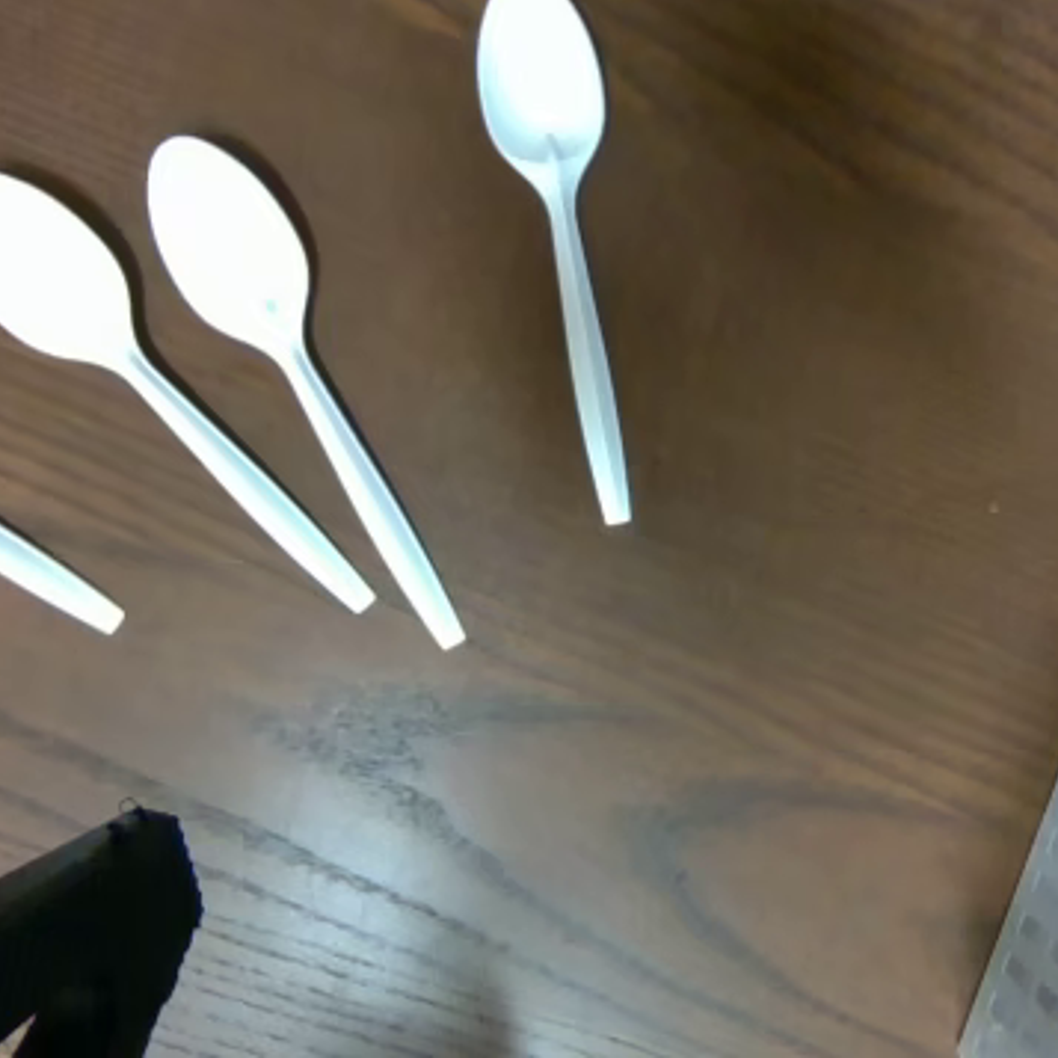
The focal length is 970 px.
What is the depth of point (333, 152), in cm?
29.5
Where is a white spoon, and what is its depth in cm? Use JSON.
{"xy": [223, 229], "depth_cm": 28.4}
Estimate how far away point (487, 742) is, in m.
0.30
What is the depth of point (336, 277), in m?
0.29
